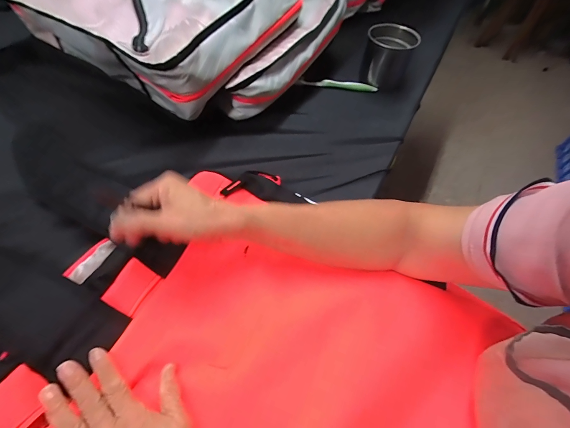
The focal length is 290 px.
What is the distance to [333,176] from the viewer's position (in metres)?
0.477

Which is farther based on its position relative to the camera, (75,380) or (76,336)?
(76,336)

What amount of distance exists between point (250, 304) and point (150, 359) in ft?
0.386

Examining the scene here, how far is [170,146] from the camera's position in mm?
490

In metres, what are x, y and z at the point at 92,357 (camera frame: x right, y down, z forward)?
(-0.197, 0.147, 0.292)

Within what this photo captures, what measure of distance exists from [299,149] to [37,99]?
506 mm

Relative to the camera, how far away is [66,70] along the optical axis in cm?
57.2

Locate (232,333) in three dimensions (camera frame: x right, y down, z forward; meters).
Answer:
(-0.059, 0.133, 0.319)

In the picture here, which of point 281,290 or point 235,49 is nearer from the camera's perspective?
point 281,290

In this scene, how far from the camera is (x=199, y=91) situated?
0.432 m

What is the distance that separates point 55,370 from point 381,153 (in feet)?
1.729

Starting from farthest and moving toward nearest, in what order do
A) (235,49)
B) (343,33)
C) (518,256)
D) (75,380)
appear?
1. (343,33)
2. (235,49)
3. (75,380)
4. (518,256)

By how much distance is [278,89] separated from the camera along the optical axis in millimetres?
495

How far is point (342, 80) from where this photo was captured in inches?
24.03

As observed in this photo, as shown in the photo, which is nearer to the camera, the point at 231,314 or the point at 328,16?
the point at 231,314

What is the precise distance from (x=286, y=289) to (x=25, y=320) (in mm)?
271

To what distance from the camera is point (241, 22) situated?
17.70 inches

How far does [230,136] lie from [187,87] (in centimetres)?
11.5

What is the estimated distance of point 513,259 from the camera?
0.235 metres

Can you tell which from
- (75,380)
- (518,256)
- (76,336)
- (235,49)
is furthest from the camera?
(235,49)

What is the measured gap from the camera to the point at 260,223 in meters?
0.311

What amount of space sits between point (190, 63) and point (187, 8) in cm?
18.3

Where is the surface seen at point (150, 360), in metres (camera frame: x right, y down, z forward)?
(-0.143, 0.155, 0.304)
